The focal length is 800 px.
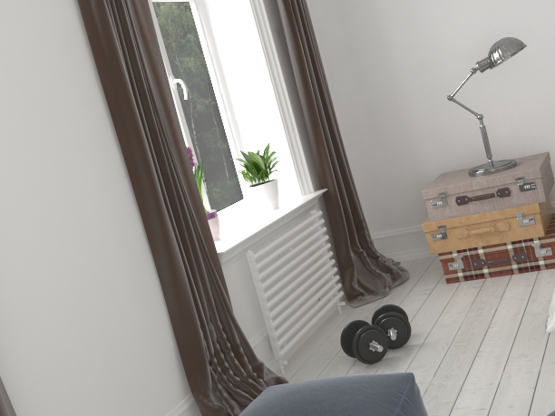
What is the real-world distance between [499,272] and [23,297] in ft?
8.99

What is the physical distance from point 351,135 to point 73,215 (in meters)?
2.80

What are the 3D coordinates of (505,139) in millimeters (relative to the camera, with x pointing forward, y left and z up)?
(4911, -1402, 424)

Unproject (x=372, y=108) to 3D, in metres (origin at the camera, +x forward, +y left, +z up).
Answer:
(5.20, -0.62, 0.65)

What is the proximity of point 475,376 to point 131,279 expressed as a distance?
140 cm

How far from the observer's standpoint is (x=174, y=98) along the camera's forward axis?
13.6 ft

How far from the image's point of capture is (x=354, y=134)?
17.4 feet

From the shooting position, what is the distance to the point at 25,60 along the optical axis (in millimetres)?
2748

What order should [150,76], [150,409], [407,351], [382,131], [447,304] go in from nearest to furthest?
[150,409] → [150,76] → [407,351] → [447,304] → [382,131]

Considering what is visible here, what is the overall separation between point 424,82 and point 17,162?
10.0 feet

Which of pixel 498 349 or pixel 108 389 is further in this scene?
pixel 498 349

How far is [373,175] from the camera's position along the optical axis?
5.31m

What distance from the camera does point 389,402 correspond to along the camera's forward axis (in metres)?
2.23

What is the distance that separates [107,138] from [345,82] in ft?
8.17

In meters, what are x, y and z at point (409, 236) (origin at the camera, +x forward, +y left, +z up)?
(5.30, -0.87, -0.19)

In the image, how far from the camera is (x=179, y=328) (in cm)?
320

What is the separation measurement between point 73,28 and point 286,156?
184cm

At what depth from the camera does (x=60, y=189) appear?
2786 mm

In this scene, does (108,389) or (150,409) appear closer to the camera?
(108,389)

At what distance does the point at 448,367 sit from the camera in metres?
3.34

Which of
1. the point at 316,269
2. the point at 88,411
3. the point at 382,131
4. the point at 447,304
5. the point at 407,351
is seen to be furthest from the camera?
the point at 382,131

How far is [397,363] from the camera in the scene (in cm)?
354

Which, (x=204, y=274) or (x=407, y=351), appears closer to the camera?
(x=204, y=274)
